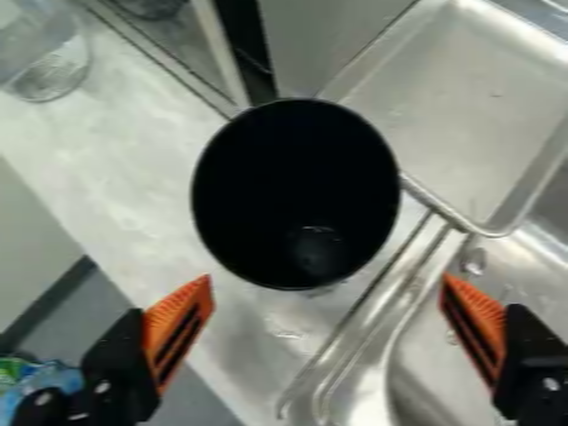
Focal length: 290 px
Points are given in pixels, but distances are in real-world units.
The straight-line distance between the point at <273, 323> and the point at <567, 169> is 16.5 inches.
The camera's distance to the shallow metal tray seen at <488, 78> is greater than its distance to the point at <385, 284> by 2.1 inches.
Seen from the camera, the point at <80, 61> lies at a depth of 14.7 inches.
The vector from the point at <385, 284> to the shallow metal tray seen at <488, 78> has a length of 11.0 inches.
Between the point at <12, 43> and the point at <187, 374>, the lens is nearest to the point at <12, 43>.
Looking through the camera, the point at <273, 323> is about 10.6 inches away.
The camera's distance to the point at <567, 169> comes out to 13.1 inches.
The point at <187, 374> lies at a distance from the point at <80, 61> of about 38.2 inches.
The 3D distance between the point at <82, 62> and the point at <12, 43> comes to 2.6 inches.
